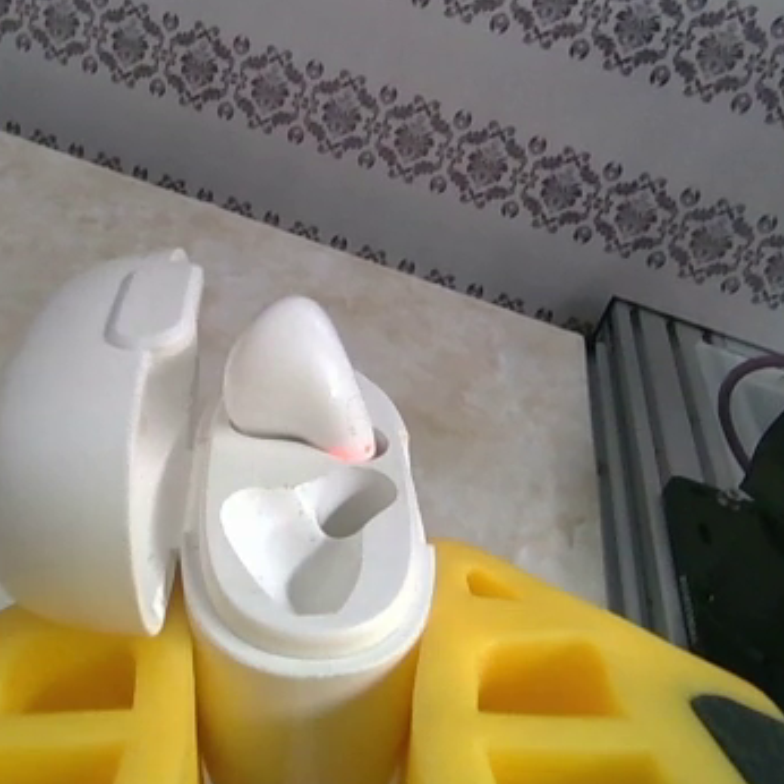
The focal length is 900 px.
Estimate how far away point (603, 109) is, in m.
0.646
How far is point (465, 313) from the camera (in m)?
0.633
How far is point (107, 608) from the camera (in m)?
0.064
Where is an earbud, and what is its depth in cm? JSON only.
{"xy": [293, 388], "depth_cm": 8.5}
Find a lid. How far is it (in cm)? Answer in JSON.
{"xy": [80, 458], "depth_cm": 6.3}
